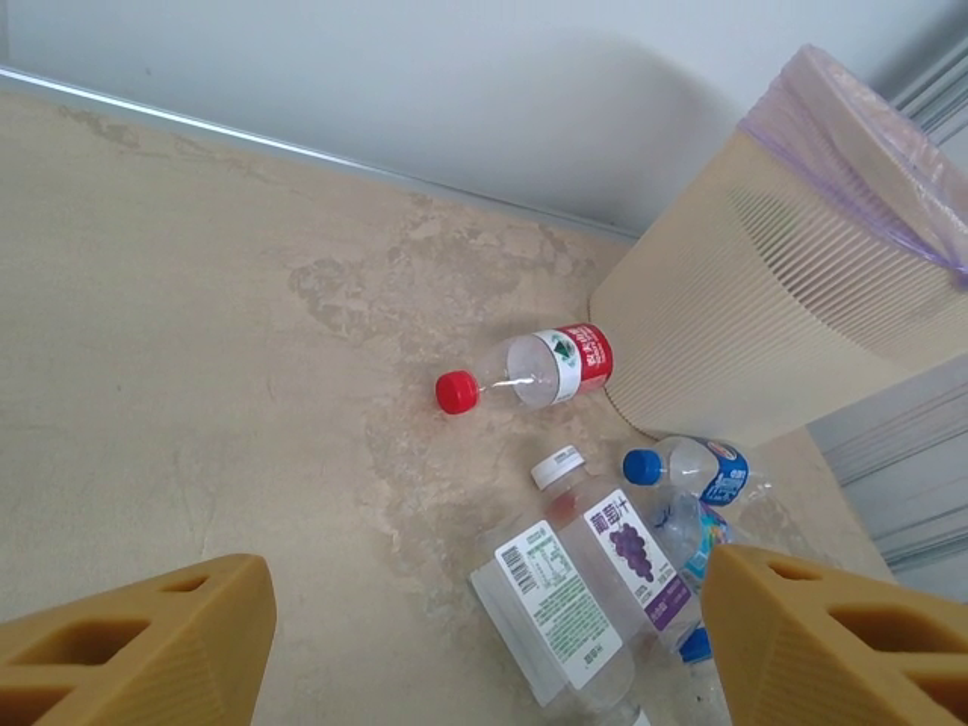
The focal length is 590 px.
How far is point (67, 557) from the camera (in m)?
0.286
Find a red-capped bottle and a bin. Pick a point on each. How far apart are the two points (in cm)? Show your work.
Red-capped bottle: at (530, 368), depth ≈ 47.8 cm
Bin: at (787, 303), depth ≈ 44.2 cm
Difference across the image ≈ 19.8 cm
Depth difference = 47.8 - 44.2 = 3.6 cm
Total distance = √(difference across the image² + depth difference²) = √(19.8² + 3.6²) = 20.1 cm
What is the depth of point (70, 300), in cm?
35.8
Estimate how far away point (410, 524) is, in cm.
39.3
